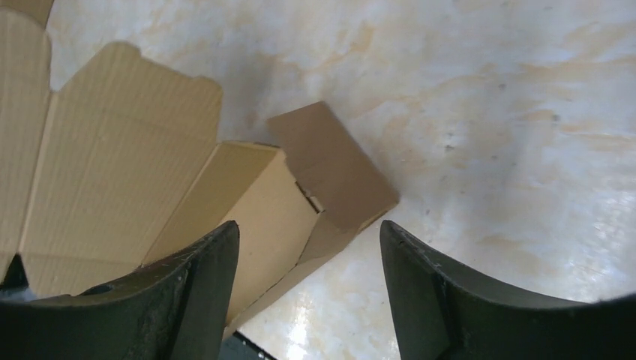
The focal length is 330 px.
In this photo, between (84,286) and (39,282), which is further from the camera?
(84,286)

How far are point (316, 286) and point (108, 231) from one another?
17.6cm

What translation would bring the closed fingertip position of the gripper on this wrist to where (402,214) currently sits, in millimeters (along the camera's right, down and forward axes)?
(58, 0, 61)

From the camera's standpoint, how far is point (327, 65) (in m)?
0.224

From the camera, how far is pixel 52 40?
45.6 cm

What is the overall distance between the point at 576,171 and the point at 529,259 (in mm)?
52

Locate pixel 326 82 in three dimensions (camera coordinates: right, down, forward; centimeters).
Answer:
(0.6, -7.0, 22.6)

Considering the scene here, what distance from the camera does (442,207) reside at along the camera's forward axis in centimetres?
19.5

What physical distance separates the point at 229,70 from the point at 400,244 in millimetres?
224

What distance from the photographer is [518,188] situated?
172 mm

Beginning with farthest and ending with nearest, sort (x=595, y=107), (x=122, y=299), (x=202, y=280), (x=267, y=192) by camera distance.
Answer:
1. (x=267, y=192)
2. (x=595, y=107)
3. (x=202, y=280)
4. (x=122, y=299)

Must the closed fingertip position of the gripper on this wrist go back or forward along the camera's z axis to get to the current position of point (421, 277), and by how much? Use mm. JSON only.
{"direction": "back", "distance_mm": 56}

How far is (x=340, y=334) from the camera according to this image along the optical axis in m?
0.252

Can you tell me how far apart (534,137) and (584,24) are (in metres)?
0.054

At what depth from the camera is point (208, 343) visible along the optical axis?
0.341 ft

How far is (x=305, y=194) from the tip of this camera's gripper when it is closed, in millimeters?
103

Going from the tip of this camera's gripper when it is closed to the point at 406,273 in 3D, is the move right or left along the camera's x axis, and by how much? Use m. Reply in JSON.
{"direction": "right", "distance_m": 0.033}

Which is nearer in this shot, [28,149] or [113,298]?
[113,298]

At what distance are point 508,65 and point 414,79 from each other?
0.049m

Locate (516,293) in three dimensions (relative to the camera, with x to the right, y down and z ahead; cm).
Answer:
(4.4, 2.5, 7.2)

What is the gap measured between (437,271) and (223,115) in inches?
9.66

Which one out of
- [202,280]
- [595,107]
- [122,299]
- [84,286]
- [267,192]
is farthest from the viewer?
[84,286]

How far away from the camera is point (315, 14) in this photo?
22.3 centimetres

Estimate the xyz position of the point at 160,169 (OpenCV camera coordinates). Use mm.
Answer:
(-110, -9, 226)

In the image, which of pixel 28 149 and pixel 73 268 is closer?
pixel 28 149

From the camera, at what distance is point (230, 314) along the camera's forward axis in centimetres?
32.1

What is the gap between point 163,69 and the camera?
0.168 metres
